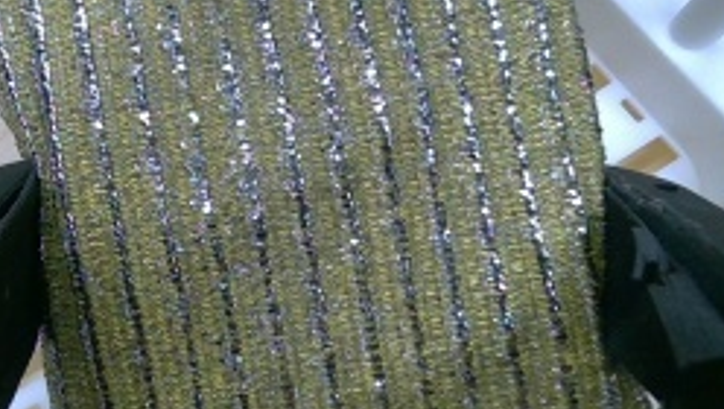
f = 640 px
Camera-to-glittery gold-striped cloth located at (299, 165) range?
1. 5.2 centimetres 2. 15.2 centimetres 3. 8.9 centimetres

3

Along the viewing direction, how far away is the point at (512, 83)?
1. 5.1 centimetres 2. 9.2 centimetres

2

What's the z-distance of the point at (486, 392) from the camera?
1. 6.6 centimetres 2. 13.0 centimetres 3. 9.3 centimetres

3

What's the straight distance from the glittery gold-striped cloth located at (299, 165) over to the point at (369, 229)?

1.3 centimetres

Please determine how far apart the point at (226, 208) and the point at (287, 395) are.
1. 1.6 centimetres 2. 2.7 centimetres

2

Could you estimate how far the point at (646, 369) is from the camera?
1. 2.0 centimetres 2. 17.2 centimetres 3. 4.1 centimetres 4. 8.4 centimetres

4

